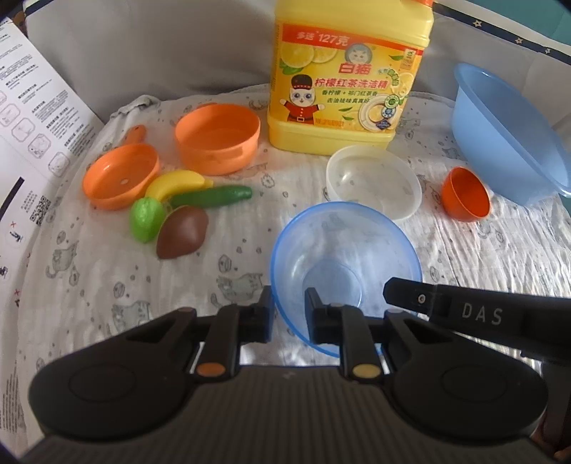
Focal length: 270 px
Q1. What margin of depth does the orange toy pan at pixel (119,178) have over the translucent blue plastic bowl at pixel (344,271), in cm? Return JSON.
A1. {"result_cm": 5.1}

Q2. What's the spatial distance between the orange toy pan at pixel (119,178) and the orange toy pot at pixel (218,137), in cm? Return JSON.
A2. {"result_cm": 12.2}

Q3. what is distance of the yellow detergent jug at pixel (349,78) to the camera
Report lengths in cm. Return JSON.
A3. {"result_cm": 21.4}

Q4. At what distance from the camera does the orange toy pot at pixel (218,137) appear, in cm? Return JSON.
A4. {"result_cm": 28.1}

